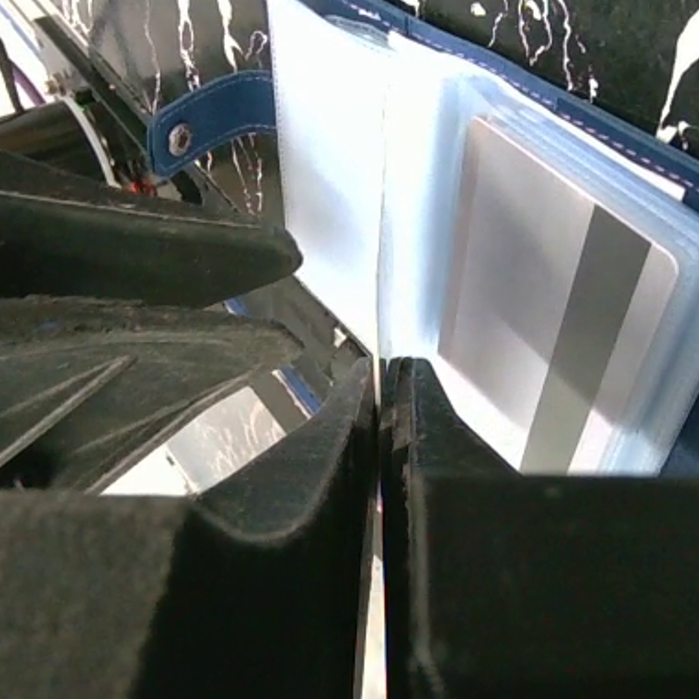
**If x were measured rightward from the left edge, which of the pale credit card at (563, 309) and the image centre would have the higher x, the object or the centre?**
the object

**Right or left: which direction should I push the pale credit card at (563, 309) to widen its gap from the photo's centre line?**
right

